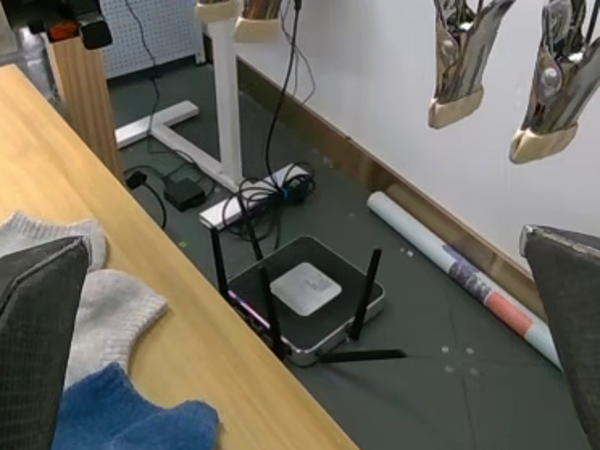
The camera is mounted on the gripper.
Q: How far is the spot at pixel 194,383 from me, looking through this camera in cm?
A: 35.6 cm
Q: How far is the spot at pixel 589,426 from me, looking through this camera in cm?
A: 9.1 cm
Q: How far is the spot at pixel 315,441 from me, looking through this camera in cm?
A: 33.1 cm
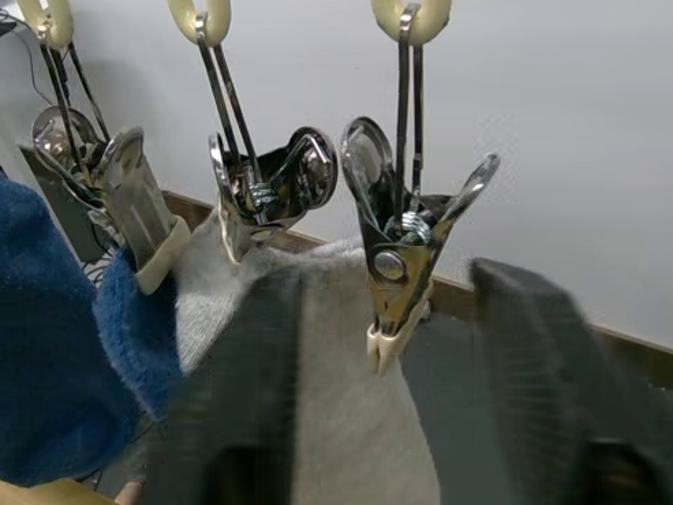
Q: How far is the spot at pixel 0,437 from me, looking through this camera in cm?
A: 24.2 cm
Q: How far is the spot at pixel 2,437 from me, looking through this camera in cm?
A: 24.2 cm
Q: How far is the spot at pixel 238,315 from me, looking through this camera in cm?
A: 8.5 cm
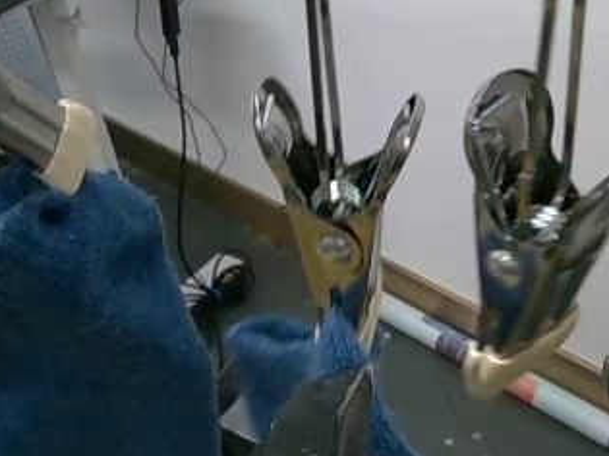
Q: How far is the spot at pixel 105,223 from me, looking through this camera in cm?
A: 21.7 cm
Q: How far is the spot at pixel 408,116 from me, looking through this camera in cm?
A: 20.7 cm
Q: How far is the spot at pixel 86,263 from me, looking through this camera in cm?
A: 21.3 cm
